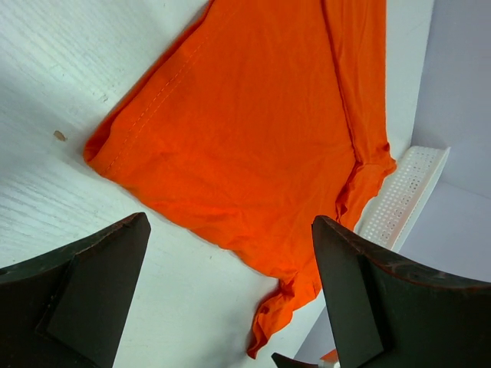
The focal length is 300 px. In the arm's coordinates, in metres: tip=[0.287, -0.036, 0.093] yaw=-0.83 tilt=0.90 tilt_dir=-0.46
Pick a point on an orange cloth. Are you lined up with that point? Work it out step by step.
Orange cloth: pixel (249, 134)
Where the gripper would land if it went straight down: (143, 170)
Offset right in the image ≈ 0.105 m
Offset up in the image ≈ -0.012 m (measured parallel to the ground, though from here the point appears above the landing spot)
Image right, in the arm's axes = (cos(yaw), sin(yaw)) = (cos(-0.83), sin(-0.83)) = (0.675, -0.738)
Image up, in the arm's axes = (-sin(yaw), cos(yaw)) = (0.738, 0.675)
Move = offset right * image right + offset up * image up = 0.105 * (0.675, -0.738) + (-0.012) * (0.738, 0.675) = (0.062, -0.086) m
Target = tip + move = (0.287, -0.036) + (0.062, -0.086) = (0.349, -0.122) m
Distance to move = sqrt(0.062^2 + (-0.086)^2) = 0.106 m
Lined up (within 0.02 m)? 0.106 >= 0.02, so no
